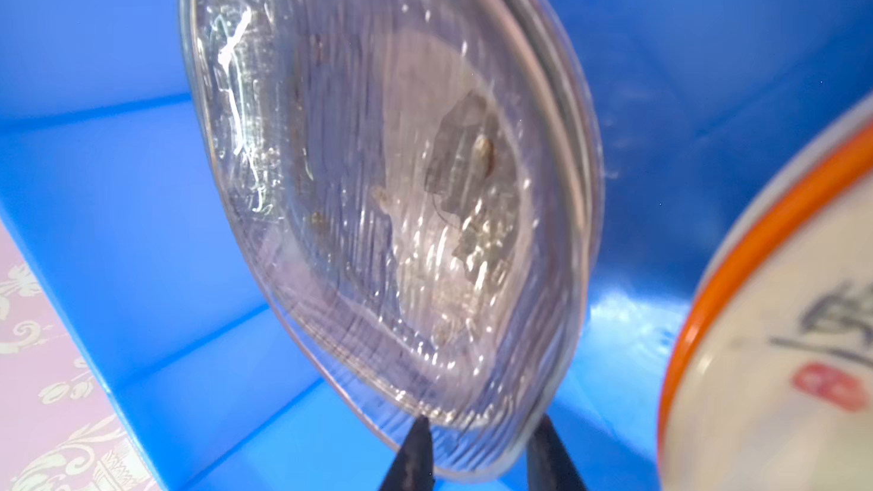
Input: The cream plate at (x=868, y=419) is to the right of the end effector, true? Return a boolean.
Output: True
